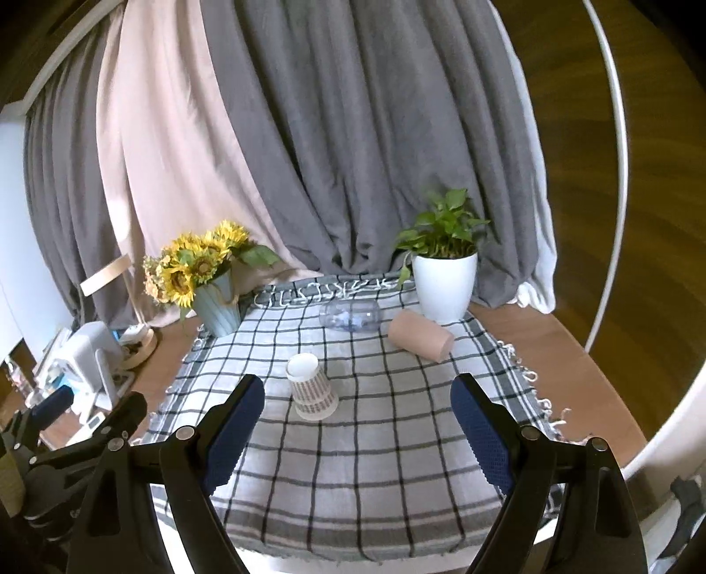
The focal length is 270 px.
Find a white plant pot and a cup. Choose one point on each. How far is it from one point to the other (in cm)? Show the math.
White plant pot: at (445, 281), depth ≈ 51.6 cm
Cup: at (314, 397), depth ≈ 39.0 cm
Difference across the image ≈ 30.0 cm
Depth difference = 51.6 - 39.0 = 12.6 cm
Distance = √(difference across the image² + depth difference²) = √(30.0² + 12.6²) = 32.5 cm
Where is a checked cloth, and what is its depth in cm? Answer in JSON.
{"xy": [386, 479], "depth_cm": 30.3}
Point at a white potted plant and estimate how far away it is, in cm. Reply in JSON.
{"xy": [440, 243], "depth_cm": 53.1}
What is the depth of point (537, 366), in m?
0.419
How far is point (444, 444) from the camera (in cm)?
33.3
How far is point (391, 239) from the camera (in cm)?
65.6
